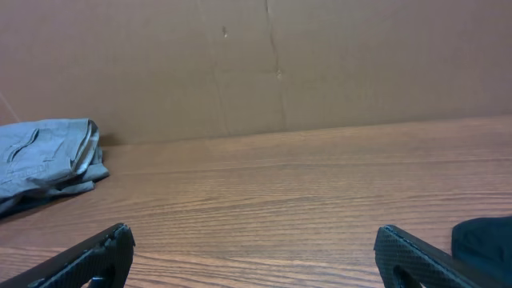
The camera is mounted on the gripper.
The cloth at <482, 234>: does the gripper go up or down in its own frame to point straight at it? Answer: down
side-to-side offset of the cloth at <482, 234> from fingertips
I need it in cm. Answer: right: 24.7cm
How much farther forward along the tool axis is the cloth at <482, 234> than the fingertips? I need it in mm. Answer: 142mm
